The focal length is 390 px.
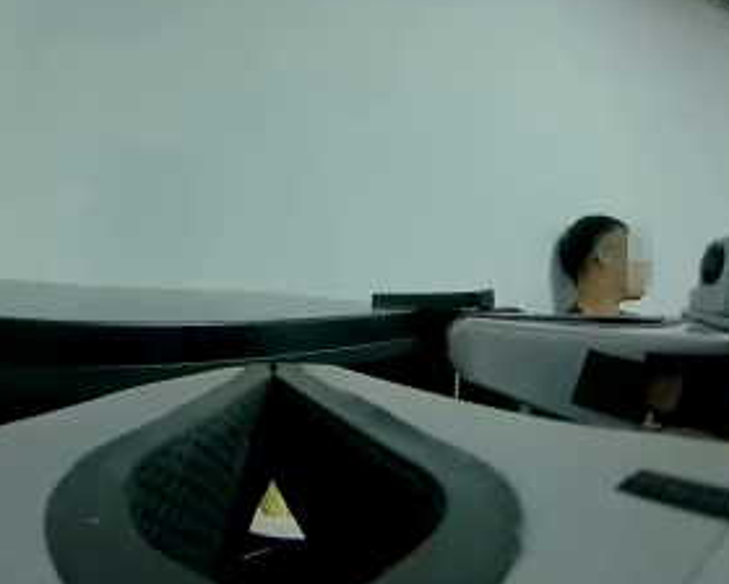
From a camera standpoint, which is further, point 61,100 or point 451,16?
point 451,16

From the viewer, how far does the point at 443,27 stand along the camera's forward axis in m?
1.113

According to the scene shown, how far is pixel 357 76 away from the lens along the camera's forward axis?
1.018 meters

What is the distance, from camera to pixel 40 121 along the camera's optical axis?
2.176ft

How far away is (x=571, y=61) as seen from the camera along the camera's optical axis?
133.3 centimetres

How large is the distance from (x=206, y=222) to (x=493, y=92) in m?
1.004

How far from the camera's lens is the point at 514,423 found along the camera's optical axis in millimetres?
88

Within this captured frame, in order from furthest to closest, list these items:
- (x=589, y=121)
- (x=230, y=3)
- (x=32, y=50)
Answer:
(x=589, y=121)
(x=230, y=3)
(x=32, y=50)

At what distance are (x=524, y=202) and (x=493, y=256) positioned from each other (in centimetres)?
22.0

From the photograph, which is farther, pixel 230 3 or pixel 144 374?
pixel 230 3

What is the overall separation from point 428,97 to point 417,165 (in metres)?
0.222

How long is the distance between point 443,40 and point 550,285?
2.876 ft

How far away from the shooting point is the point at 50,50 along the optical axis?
25.29 inches

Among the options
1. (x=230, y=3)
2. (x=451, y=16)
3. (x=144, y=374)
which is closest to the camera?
(x=144, y=374)

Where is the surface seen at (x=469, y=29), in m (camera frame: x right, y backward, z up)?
(0.403, -1.151, 0.853)

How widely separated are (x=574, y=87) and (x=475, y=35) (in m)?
0.473

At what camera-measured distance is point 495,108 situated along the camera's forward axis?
1202 mm

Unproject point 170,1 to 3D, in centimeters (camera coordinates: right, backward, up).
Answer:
(-51.5, -78.6, 78.4)

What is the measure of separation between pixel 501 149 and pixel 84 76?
49.63 inches

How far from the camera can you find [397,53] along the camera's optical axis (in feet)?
3.471

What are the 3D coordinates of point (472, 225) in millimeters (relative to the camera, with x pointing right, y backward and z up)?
(328, -1194, 189)

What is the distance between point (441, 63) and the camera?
3.661 ft

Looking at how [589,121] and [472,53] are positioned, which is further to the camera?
[589,121]
